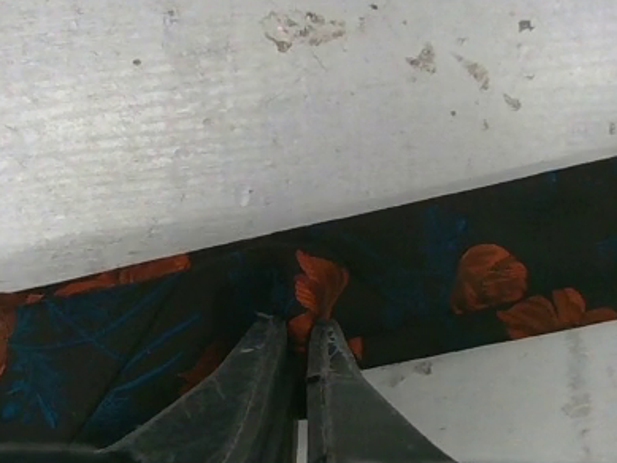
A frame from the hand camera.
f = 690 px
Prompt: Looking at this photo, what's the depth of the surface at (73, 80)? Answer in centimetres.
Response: about 17.9 centimetres

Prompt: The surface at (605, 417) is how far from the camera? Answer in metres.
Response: about 0.208 metres

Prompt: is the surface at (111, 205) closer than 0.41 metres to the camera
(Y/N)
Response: Y

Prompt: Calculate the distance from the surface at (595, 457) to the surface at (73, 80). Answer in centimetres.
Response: about 18.7 centimetres

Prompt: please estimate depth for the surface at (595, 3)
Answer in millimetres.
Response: about 203 millimetres

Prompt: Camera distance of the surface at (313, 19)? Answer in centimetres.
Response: about 18.9 centimetres

